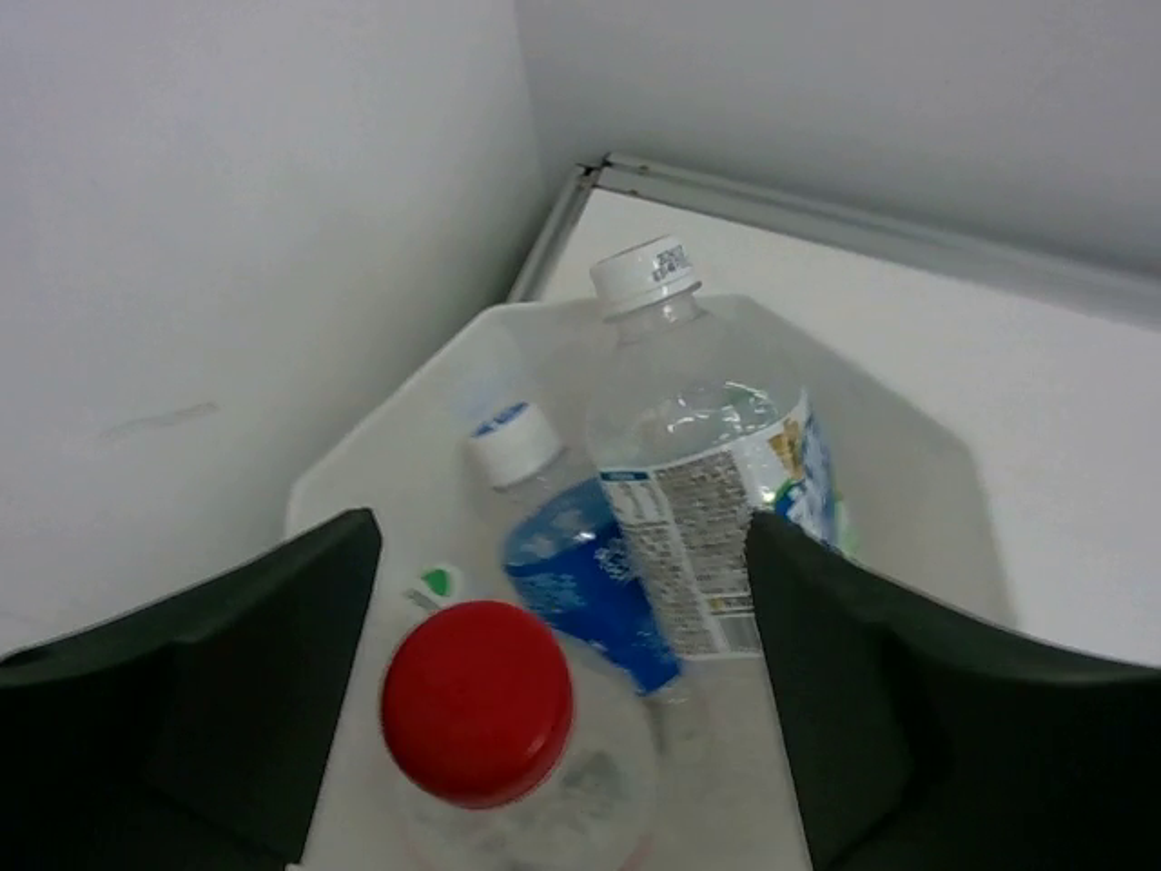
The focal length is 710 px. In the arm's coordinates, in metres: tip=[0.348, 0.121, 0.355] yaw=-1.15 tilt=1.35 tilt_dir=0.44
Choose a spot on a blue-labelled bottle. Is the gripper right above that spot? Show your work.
Blue-labelled bottle: pixel (566, 563)
Spot straight below the gripper: (594, 640)
Gap right in the picture ≈ -0.009 m
Gap up in the picture ≈ 0.025 m
Picture right, in the arm's axes = (cos(yaw), sin(yaw)) = (cos(-1.15), sin(-1.15)) = (0.408, -0.913)
Picture up, in the arm's axes = (-sin(yaw), cos(yaw)) = (0.913, 0.408)
Move = gap right × picture right + gap up × picture up = -0.009 × (0.408, -0.913) + 0.025 × (0.913, 0.408) = (0.019, 0.018) m
New position = tip + move = (0.348, 0.121) + (0.019, 0.018) = (0.367, 0.139) m
Length of the move = √(0.019² + 0.018²) = 0.026 m
Lined up (within 0.02 m)? 0.026 ≥ 0.02, so no
